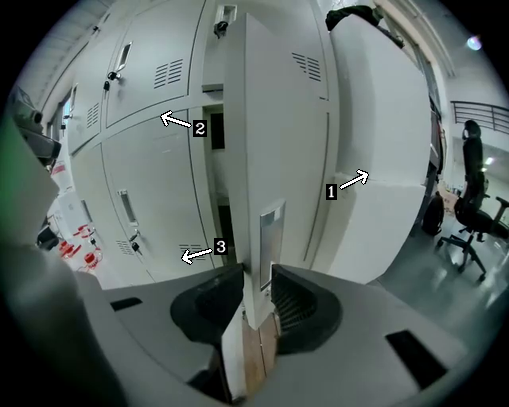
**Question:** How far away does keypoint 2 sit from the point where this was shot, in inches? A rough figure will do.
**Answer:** It's 7 in away.

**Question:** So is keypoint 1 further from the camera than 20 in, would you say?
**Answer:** no

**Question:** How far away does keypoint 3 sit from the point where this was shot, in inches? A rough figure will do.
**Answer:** That's 13 in.

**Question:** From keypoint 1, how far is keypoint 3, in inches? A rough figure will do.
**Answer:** approx 23 in

